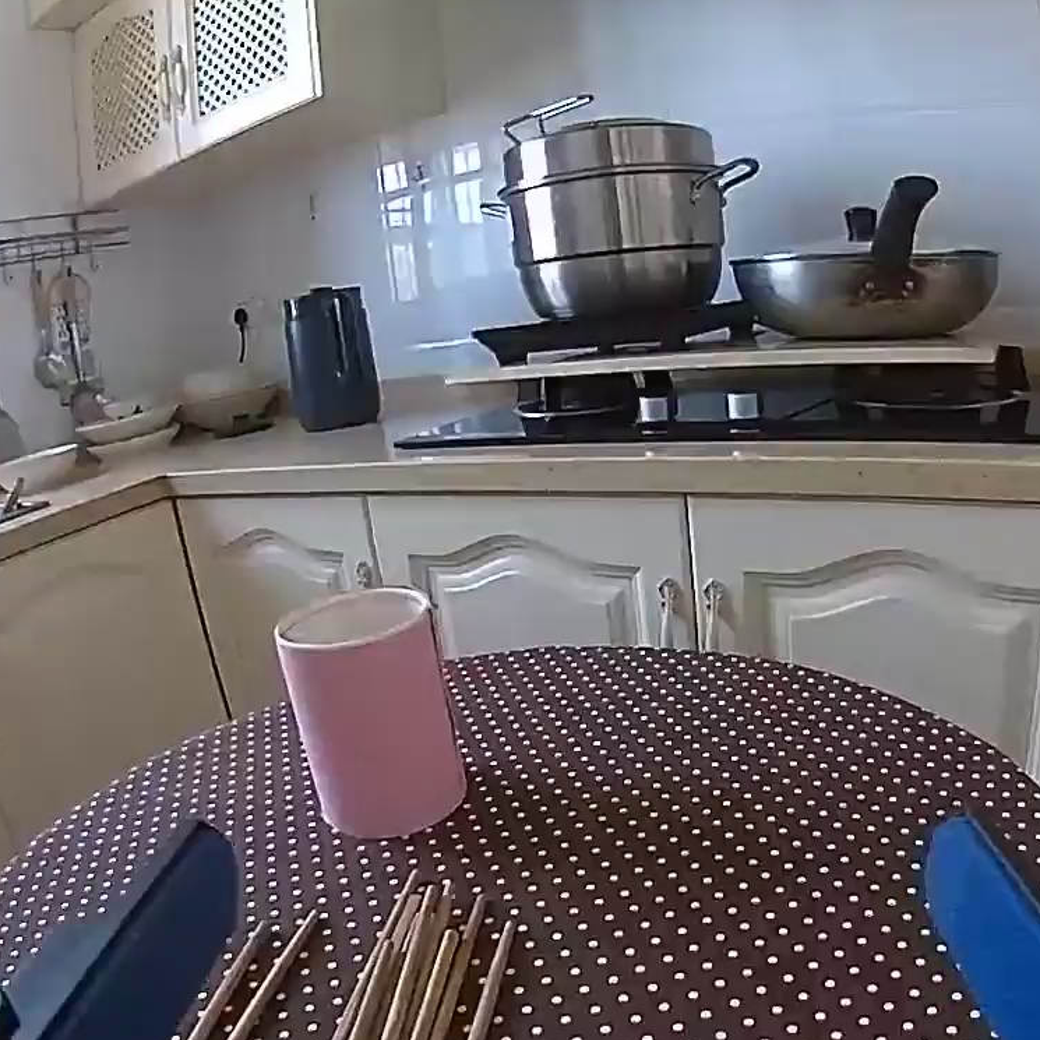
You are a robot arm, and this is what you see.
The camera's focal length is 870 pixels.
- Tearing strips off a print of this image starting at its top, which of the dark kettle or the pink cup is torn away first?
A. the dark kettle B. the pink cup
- A
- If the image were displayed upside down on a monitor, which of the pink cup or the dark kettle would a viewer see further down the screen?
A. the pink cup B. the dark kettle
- B
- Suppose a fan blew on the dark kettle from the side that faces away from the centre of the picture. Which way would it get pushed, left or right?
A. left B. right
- B
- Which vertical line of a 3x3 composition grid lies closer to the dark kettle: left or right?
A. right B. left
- B
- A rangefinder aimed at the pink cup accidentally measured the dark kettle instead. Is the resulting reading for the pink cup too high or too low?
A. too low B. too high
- B
